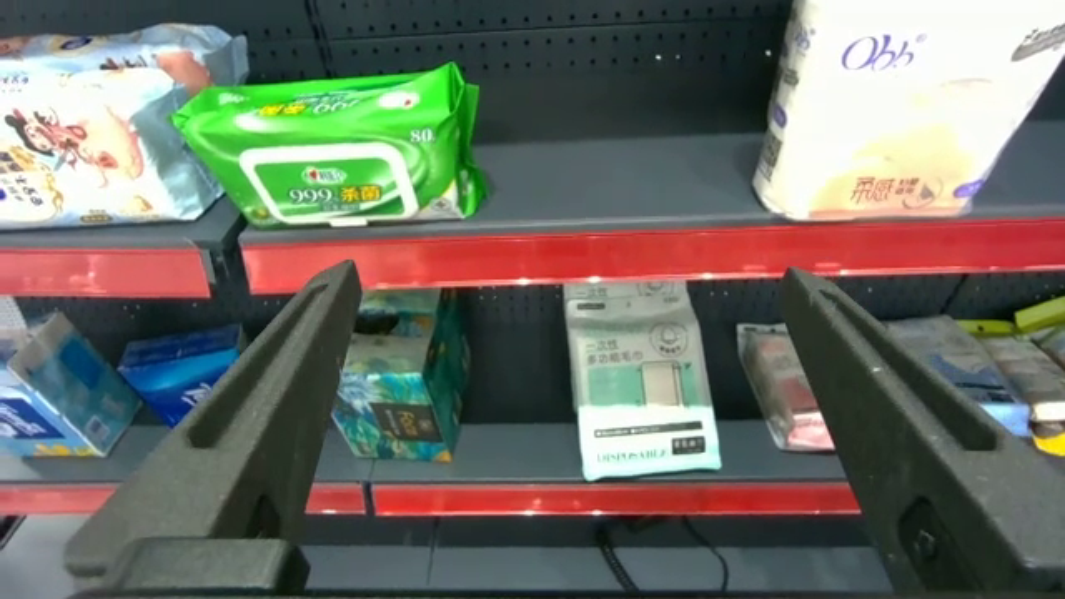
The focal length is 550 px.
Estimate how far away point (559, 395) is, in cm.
77.7
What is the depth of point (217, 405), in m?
0.089
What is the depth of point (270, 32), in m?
0.598
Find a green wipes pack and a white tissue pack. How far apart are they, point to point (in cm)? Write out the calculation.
Green wipes pack: at (333, 142), depth: about 36.6 cm
White tissue pack: at (891, 110), depth: about 35.6 cm
Gap in the image plane: about 36.4 cm
Depth gap = 36.6 - 35.6 = 1.0 cm
Total distance = sqrt(gap in the image plane^2 + depth gap^2) = sqrt(36.4^2 + 1.0^2) = 36.4 cm
